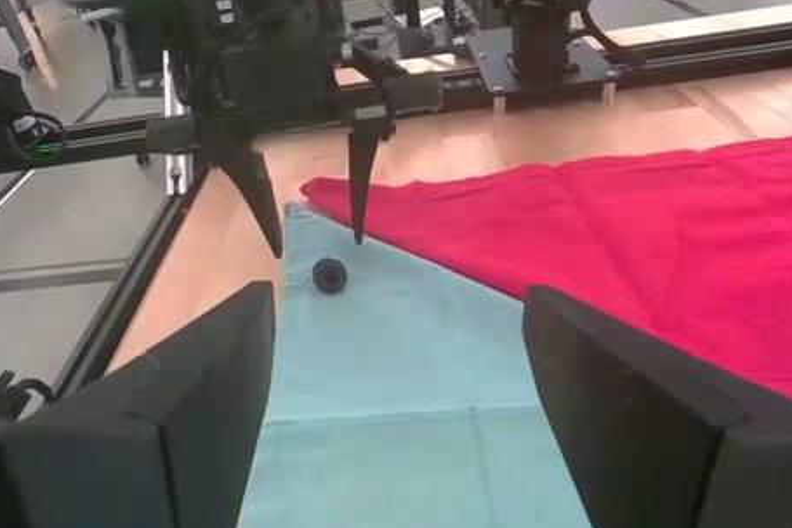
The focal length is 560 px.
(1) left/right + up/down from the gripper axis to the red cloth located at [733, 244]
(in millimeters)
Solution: 226 millimeters to the right and 80 millimeters down.
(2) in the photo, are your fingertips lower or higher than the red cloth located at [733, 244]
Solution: Lower.
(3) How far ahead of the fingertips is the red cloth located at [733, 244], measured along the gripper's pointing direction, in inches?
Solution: 8.9 inches.
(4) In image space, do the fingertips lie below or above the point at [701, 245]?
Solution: Below.
